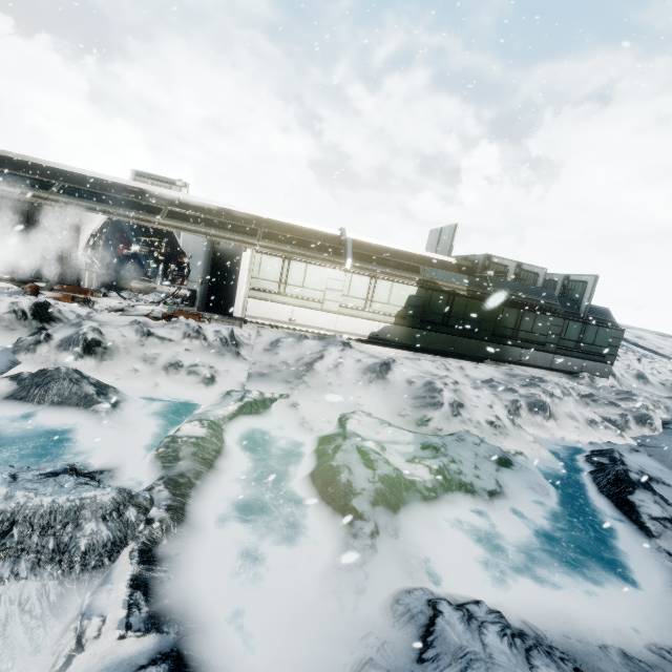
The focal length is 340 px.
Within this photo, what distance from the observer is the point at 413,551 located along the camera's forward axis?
455 centimetres

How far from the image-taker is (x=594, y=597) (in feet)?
15.1

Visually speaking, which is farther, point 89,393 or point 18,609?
point 89,393

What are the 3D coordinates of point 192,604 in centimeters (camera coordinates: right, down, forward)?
(-143, 267, 335)

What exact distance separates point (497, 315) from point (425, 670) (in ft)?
46.9

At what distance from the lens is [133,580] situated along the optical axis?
10.8 feet

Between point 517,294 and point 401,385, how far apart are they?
8.39 m

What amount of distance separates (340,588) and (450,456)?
3.84m

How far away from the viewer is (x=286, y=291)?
13250mm

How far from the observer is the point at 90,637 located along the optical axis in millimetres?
2777

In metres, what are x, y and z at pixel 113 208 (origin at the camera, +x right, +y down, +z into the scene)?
(-8.05, -4.62, 12.18)

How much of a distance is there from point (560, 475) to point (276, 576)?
7426mm

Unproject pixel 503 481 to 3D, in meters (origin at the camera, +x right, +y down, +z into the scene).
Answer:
(3.42, 2.97, 6.87)

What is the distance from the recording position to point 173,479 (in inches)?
188

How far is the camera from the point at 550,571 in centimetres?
504

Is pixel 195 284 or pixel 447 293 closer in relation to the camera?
pixel 195 284

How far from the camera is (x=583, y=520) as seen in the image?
6.62 metres

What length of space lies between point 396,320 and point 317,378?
237 inches

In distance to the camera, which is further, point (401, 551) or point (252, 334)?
point (252, 334)

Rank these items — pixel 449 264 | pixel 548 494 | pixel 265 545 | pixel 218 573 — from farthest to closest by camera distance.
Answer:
pixel 449 264
pixel 548 494
pixel 265 545
pixel 218 573

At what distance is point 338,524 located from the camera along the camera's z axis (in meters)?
4.74

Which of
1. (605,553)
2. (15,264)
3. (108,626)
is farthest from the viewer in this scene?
(15,264)

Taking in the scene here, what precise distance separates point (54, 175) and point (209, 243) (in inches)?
276
